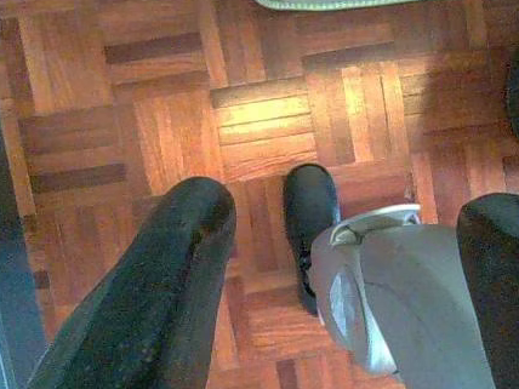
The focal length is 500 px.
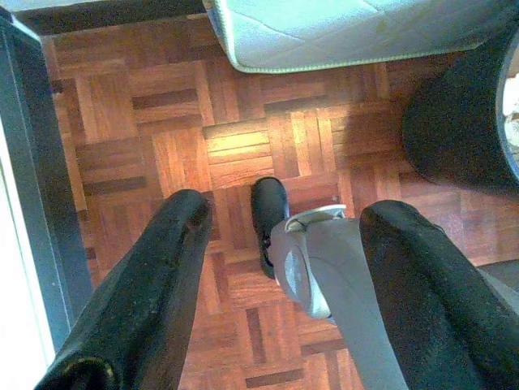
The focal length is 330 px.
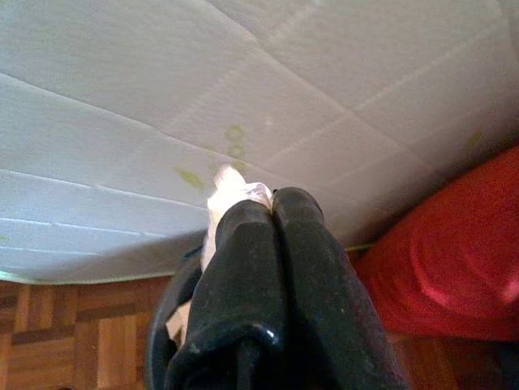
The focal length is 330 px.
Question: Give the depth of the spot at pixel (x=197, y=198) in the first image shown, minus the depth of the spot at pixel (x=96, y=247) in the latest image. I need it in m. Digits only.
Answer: -0.385

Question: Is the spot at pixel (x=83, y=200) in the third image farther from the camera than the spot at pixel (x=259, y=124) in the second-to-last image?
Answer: Nope.

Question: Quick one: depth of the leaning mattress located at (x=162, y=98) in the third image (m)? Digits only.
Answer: 0.202

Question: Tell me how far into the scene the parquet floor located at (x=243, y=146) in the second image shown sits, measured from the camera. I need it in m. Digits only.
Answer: 0.641

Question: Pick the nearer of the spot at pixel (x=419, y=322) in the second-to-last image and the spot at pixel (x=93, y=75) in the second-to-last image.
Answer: spot at pixel (x=419, y=322) in the second-to-last image

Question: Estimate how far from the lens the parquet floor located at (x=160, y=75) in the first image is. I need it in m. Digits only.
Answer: 0.642

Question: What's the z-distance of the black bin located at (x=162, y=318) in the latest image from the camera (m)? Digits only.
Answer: 0.430

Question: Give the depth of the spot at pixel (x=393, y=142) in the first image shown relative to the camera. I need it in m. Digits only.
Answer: 0.640

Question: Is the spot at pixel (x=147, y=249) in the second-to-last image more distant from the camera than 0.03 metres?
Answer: Yep.

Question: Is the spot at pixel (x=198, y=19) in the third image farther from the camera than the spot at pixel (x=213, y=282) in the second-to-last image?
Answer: Nope.

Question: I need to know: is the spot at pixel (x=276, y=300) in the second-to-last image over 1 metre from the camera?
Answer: Nope.

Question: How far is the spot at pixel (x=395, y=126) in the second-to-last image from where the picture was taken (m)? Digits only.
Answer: 0.650

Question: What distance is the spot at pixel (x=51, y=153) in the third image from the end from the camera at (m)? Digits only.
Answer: 0.658

